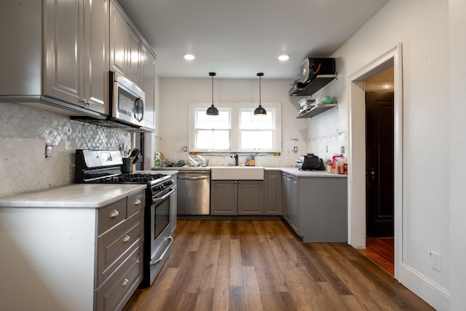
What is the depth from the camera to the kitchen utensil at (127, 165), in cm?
292.2
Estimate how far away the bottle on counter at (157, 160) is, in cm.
434.4
